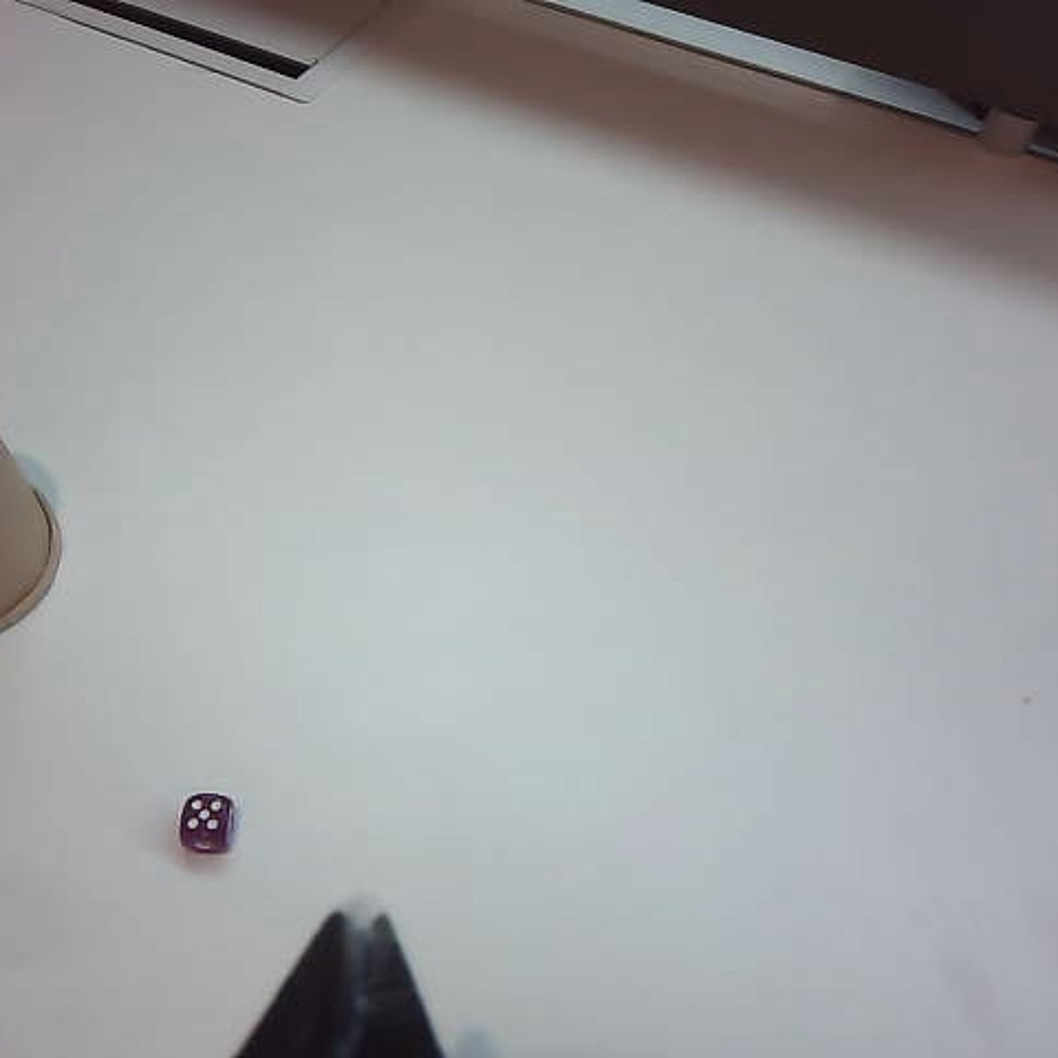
Before I do anything, I need to know how wide the purple die @ 203,821 is. (in mm) No need to be exact. 14
Give me the range from the camera to the purple die @ 203,821. (in mm) No need to be exact. 259
